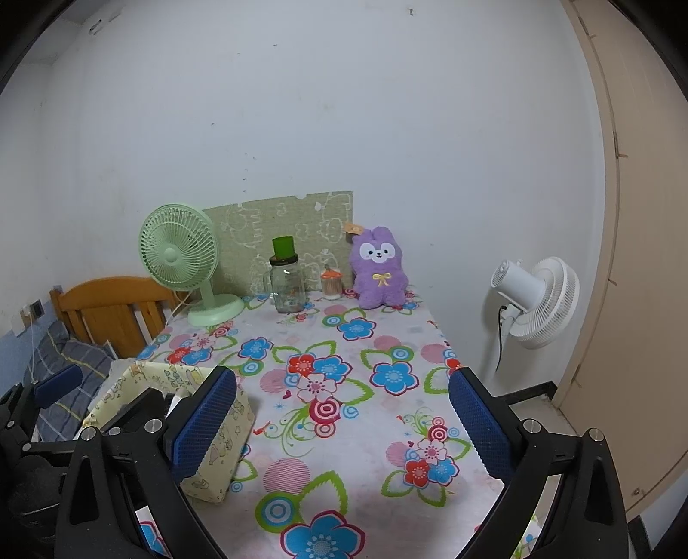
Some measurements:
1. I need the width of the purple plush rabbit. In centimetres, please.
12.4
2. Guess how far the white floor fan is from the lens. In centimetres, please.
59.9
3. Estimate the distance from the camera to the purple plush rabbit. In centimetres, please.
64.4
